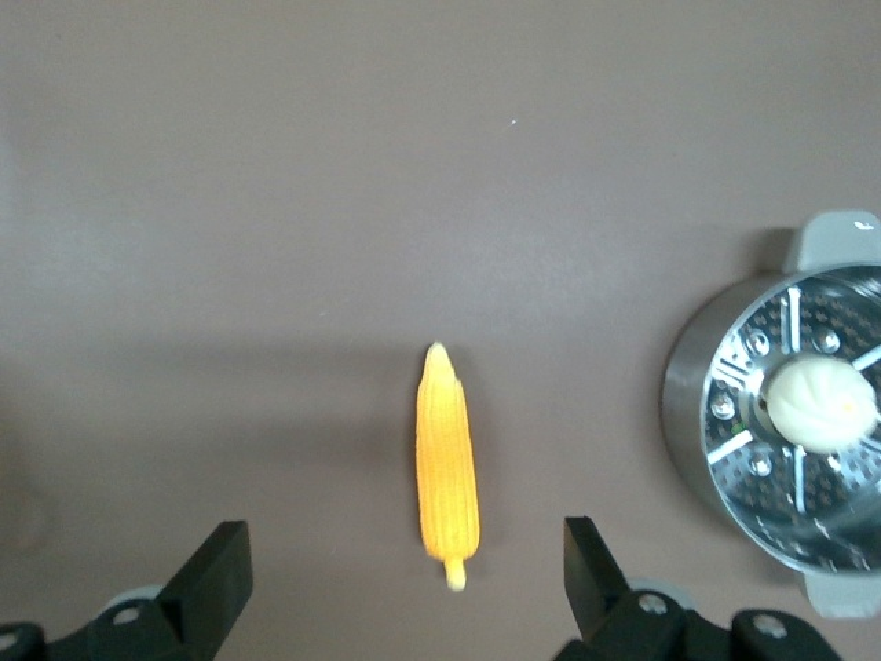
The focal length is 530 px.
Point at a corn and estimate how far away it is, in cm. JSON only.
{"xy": [445, 464], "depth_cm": 43.4}
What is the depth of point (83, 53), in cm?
46.5
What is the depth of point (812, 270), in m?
0.386
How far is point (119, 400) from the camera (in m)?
0.478
